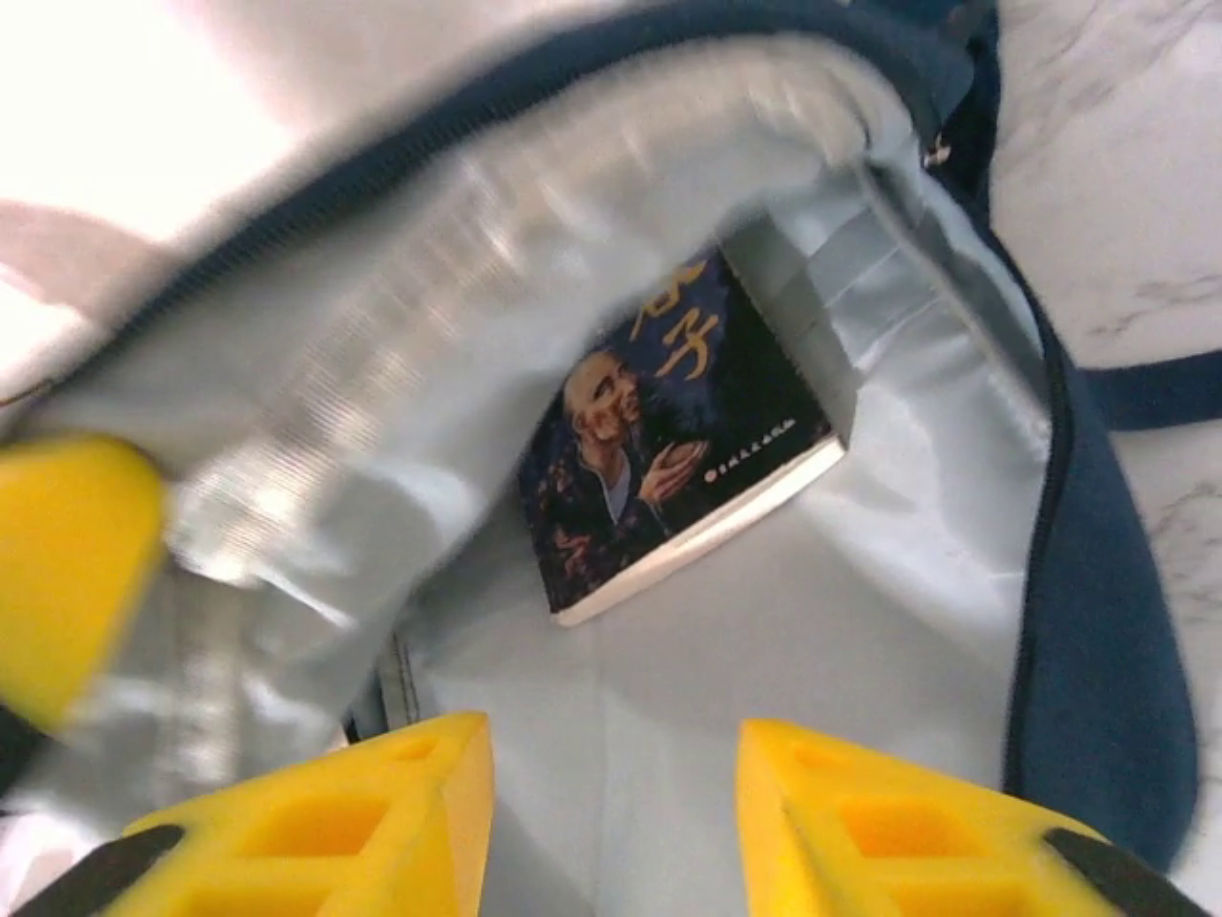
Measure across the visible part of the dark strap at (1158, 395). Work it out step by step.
Physical size ~ 2.2 cm
Edge pixels: (1153, 364), (1163, 426)
Size in the image = sqrt((1163 - 1153)**2 + (426 - 364)**2) = 63 px
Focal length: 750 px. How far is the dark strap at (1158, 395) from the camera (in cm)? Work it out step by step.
Depth = focal length * physical size / size in the image = 750 * 2.2 / 63 = 26.2 cm
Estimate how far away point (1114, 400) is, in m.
0.259
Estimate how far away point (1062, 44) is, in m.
0.325
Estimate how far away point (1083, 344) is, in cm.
27.8
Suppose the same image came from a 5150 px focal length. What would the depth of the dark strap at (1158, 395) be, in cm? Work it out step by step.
Depth = focal length * physical size / size in the image = 5150 * 2.2 / 63 = 179.8 cm
